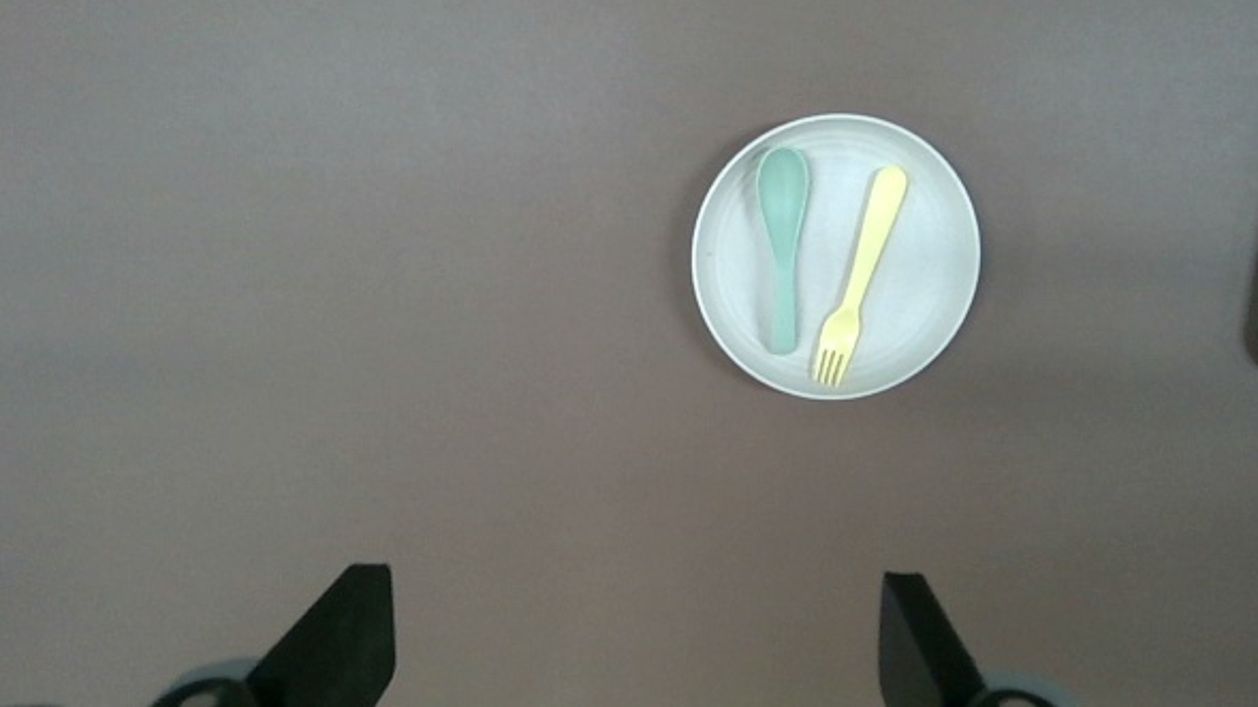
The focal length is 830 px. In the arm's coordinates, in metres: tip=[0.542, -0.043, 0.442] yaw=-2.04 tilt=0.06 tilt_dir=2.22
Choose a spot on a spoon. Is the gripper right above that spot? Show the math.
Spoon: at (784, 244)
Going straight down, the gripper lands at: (691, 306)
Offset right in the image ~ 0.066 m
Offset up in the image ~ 0.045 m
Image right, in the arm's axes = (cos(yaw), sin(yaw)) = (cos(-2.04), sin(-2.04)) = (-0.452, -0.892)
Image up, in the arm's axes = (-sin(yaw), cos(yaw)) = (0.892, -0.452)
Move = offset right * image right + offset up * image up = 0.066 * (-0.452, -0.892) + 0.045 * (0.892, -0.452) = (0.010, -0.079) m
Target = tip + move = (0.542, -0.043) + (0.010, -0.079) = (0.552, -0.122) m
Distance to move = sqrt(0.010**2 + (-0.079)**2) = 0.080 m
Lined up (within 0.02 m)? 0.080 >= 0.02, so no
